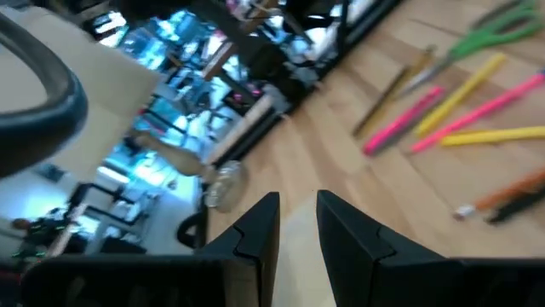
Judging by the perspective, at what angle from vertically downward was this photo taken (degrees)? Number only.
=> 60
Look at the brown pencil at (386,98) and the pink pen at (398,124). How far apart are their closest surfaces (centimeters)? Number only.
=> 3
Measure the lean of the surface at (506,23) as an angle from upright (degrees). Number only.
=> 87
